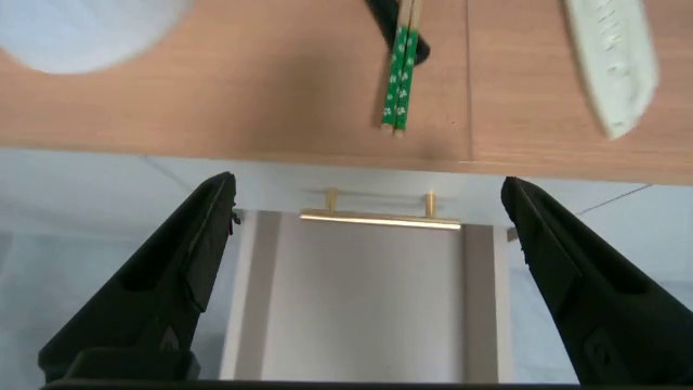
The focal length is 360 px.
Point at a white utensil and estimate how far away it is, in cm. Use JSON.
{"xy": [613, 66], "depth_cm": 22.9}
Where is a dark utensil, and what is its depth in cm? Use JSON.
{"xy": [392, 30], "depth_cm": 25.3}
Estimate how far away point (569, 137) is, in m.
0.237
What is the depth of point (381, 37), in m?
0.266
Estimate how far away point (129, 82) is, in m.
0.257
